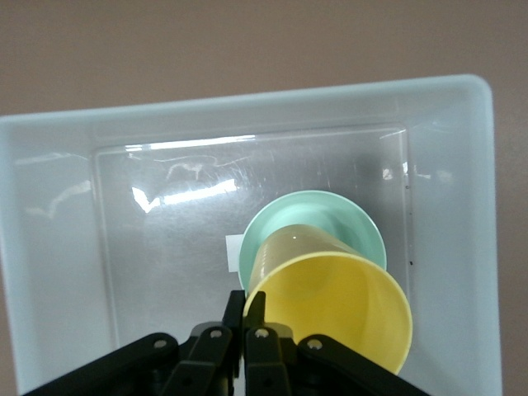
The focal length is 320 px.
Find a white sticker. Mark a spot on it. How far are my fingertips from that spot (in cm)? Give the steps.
Where the fingertips would meet: pixel (246, 322), depth ≈ 16.4 cm
White sticker: pixel (233, 241), depth ≈ 30.7 cm
Ahead = object depth - fingertip depth = 30.7 - 16.4 = 14.3 cm
Right of the fingertips ≈ -2.1 cm
Down from the fingertips ≈ -2.4 cm
Distance = √(ahead² + right² + down²) = √(14.3² + (-2.1)² + (-2.4)²) = 14.7 cm
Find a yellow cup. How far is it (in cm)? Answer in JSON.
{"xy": [323, 289], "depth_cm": 22.2}
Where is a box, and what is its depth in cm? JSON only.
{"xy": [124, 200], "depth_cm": 30.8}
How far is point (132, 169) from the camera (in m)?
0.31
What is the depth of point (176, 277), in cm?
31.1
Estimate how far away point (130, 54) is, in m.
0.30
